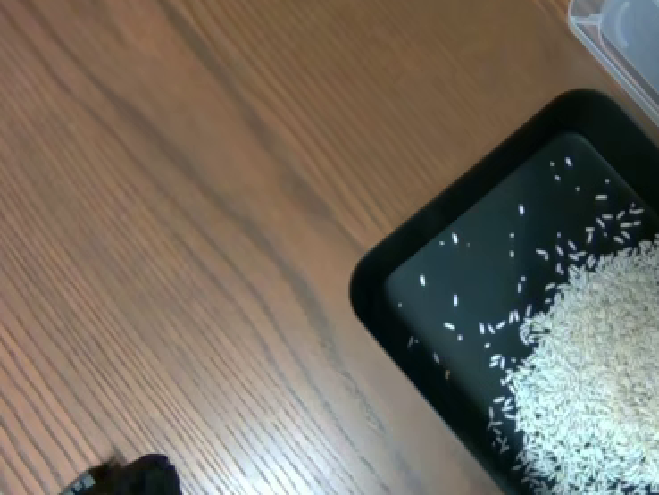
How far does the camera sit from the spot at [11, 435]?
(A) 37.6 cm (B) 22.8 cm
(A)
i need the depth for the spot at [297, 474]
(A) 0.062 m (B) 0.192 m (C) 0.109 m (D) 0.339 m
(D)
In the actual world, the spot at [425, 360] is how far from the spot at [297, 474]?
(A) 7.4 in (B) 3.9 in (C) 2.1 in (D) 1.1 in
(B)
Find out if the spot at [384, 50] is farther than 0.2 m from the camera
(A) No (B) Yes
(B)
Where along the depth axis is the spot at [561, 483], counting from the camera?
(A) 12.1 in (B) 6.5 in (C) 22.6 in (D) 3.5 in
(A)
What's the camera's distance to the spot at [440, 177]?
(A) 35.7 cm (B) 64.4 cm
(A)
